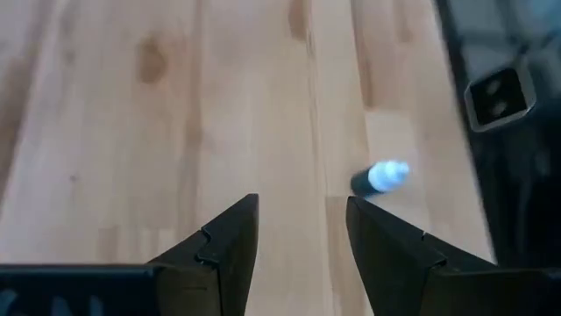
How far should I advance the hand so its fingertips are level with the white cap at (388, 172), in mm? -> 61 mm
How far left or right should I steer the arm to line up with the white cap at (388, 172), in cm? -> right 5.3 cm
